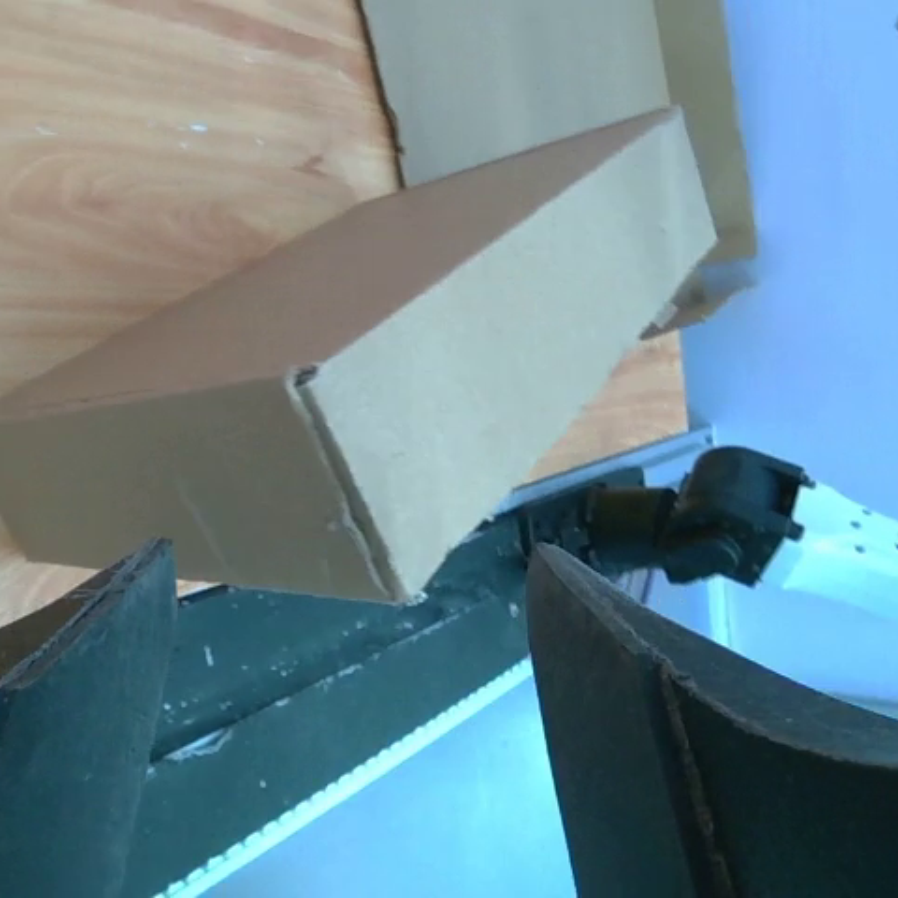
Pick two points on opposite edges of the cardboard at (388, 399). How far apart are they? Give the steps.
Physical span: about 28.4 cm
Endpoints: (80, 564), (711, 228)
Apparent span = sqrt((711 - 80)^2 + (564 - 228)^2) = 715 px
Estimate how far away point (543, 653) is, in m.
0.130
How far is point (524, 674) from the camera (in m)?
0.560
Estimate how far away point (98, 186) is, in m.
0.336
